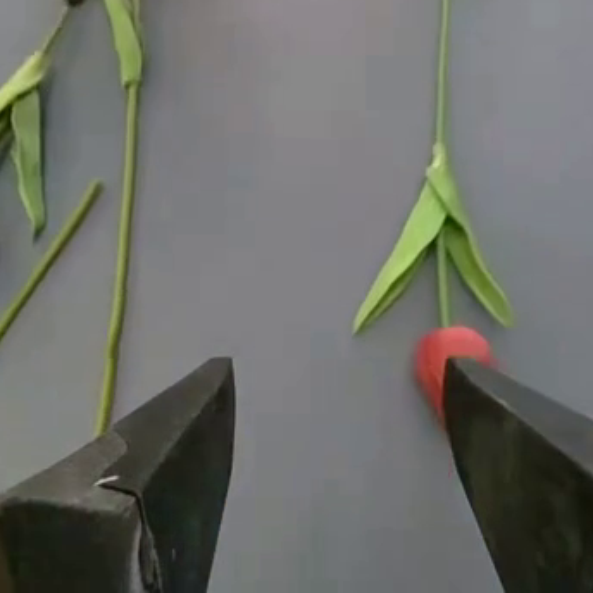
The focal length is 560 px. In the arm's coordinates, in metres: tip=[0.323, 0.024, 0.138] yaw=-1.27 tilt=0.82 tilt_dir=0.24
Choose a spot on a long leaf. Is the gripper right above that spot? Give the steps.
Long leaf: pixel (28, 104)
Going straight down, the gripper lands at: (292, 483)
Offset right in the picture ≈ -0.140 m
Offset up in the picture ≈ 0.187 m
Picture right, in the arm's axes = (cos(yaw), sin(yaw)) = (cos(-1.27), sin(-1.27)) = (0.296, -0.955)
Picture up, in the arm's axes = (-sin(yaw), cos(yaw)) = (0.955, 0.296)
Move = offset right · picture right + offset up · picture up = -0.140 · (0.296, -0.955) + 0.187 · (0.955, 0.296) = (0.137, 0.189) m
New position = tip + move = (0.323, 0.024) + (0.137, 0.189) = (0.460, 0.213) m
Distance to move = √(0.137² + 0.189²) = 0.233 m
Lined up (within 0.02 m)? 0.233 ≥ 0.02, so no
